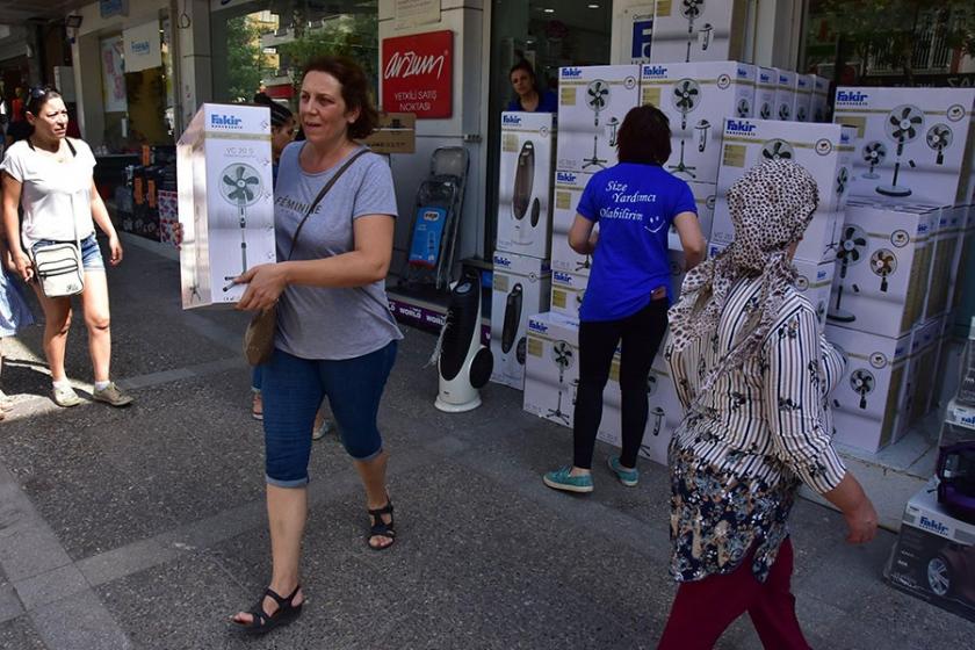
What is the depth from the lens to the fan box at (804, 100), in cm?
428.9
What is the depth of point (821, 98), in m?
4.477
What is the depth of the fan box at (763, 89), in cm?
391.2
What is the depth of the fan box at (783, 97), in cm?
407.8
